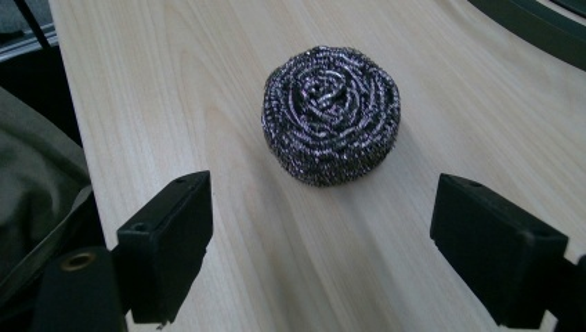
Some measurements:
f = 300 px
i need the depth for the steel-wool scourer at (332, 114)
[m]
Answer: 0.11 metres
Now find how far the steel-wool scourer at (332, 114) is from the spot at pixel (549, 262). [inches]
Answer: 3 inches
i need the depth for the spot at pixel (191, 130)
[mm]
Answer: 159 millimetres
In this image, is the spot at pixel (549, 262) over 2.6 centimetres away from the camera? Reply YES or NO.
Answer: YES
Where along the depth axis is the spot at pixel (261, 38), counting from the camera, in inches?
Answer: 7 inches
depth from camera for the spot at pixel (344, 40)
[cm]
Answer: 17 centimetres
